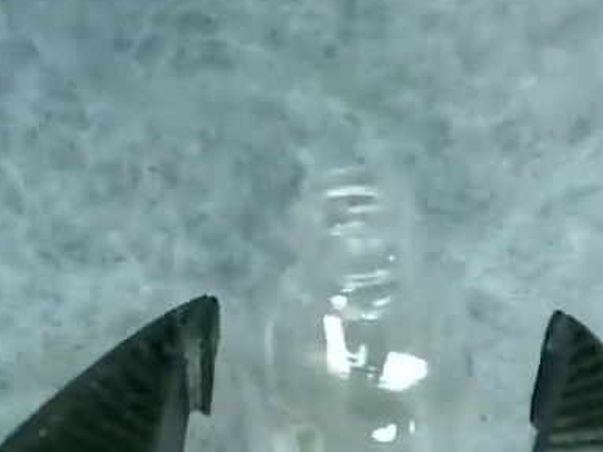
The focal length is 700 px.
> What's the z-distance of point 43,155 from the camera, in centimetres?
Looks like 13 centimetres.
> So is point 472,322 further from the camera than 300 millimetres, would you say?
no
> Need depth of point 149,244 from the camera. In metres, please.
I'd say 0.14 metres.
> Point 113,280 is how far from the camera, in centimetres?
14 centimetres.
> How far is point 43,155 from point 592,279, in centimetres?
My estimate is 11 centimetres.
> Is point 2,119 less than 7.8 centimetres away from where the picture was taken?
no
